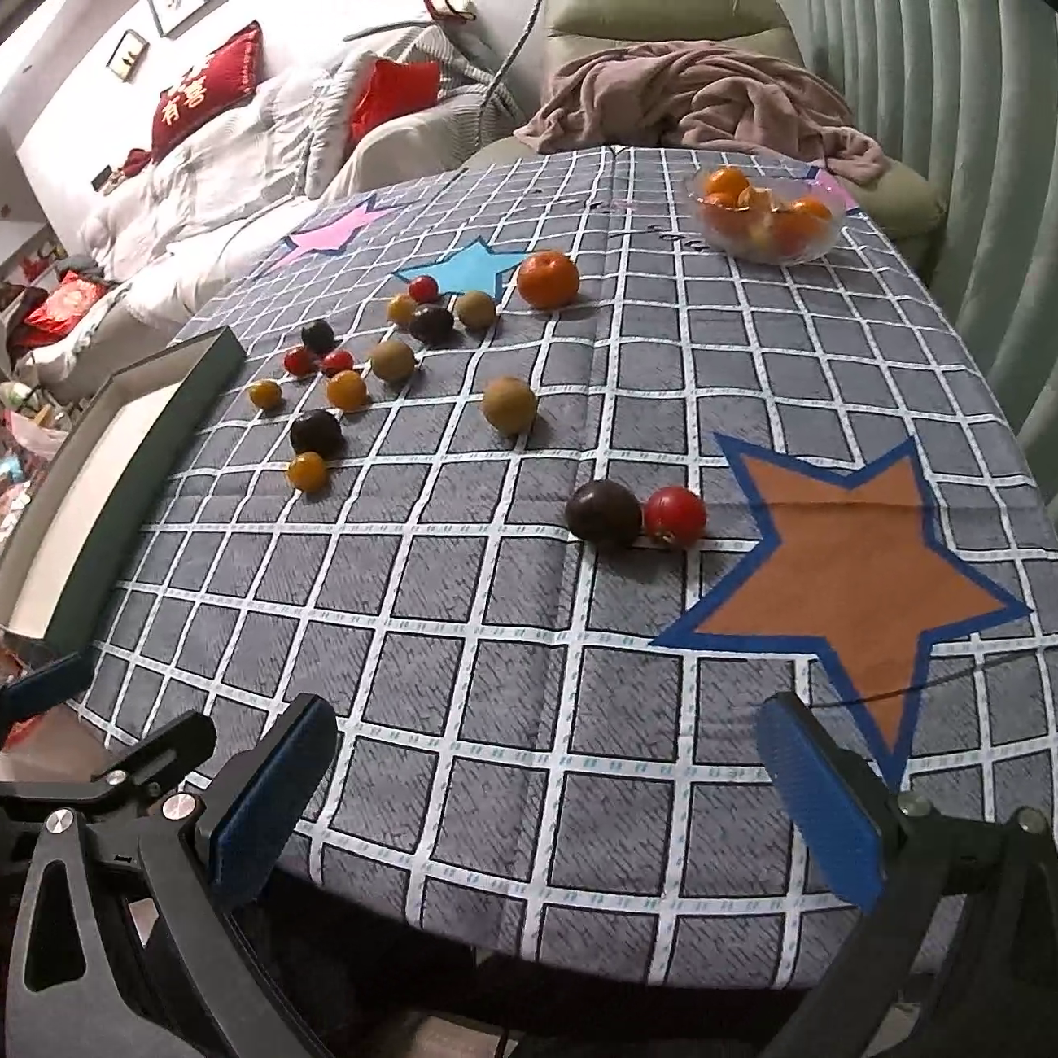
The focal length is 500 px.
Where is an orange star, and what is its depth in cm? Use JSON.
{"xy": [852, 578], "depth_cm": 16.5}
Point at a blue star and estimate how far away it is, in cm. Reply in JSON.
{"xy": [473, 266], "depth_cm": 34.6}
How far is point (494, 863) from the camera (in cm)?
13.5
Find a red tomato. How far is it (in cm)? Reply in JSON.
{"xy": [671, 512], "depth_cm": 17.3}
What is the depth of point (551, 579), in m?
0.187
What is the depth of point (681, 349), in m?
0.247
